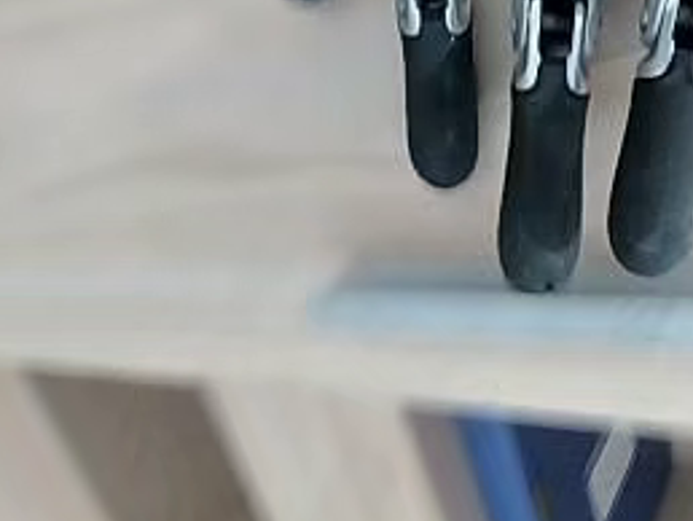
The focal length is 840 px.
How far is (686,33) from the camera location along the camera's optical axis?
5.03 inches

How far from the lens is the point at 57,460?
2.487 feet

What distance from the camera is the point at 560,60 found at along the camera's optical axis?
0.139m

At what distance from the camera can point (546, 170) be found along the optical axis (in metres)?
0.144

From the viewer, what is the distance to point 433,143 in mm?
164

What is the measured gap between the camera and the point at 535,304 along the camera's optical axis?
182mm

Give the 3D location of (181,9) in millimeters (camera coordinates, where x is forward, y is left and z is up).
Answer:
(207, 38, 60)

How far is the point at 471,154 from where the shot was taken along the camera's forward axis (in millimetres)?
167

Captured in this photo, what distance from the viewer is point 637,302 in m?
0.167

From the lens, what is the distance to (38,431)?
74.8 centimetres
